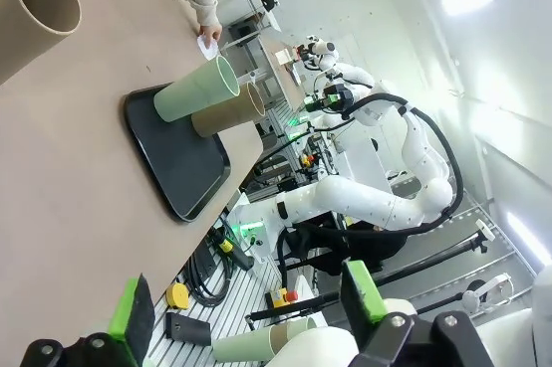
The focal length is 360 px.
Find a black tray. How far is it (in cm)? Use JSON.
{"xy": [188, 166], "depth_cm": 74.4}
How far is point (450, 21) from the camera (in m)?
3.293
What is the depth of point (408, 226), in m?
0.986
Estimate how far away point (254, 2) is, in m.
3.647
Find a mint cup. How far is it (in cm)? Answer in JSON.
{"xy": [210, 85], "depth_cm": 64.7}
